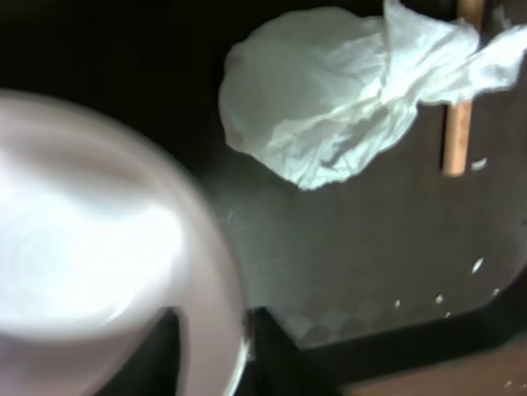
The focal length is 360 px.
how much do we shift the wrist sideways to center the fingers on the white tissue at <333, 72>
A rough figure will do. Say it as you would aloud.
right: three centimetres
